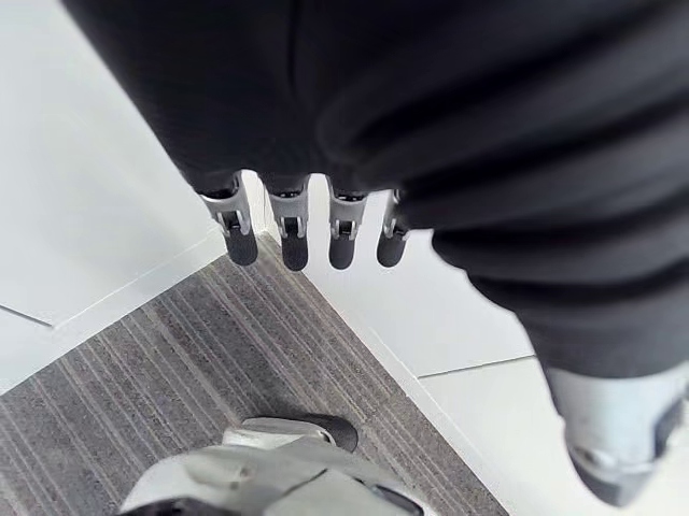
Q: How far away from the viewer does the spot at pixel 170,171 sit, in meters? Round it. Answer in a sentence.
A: The spot at pixel 170,171 lies at roughly 0.37 meters from the camera.
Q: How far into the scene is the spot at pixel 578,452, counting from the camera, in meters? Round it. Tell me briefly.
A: The depth of the spot at pixel 578,452 is 0.10 meters.
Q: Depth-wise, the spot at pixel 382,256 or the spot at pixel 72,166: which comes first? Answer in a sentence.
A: The spot at pixel 382,256 and the spot at pixel 72,166 differ in depth, and the closer of them is the spot at pixel 382,256.
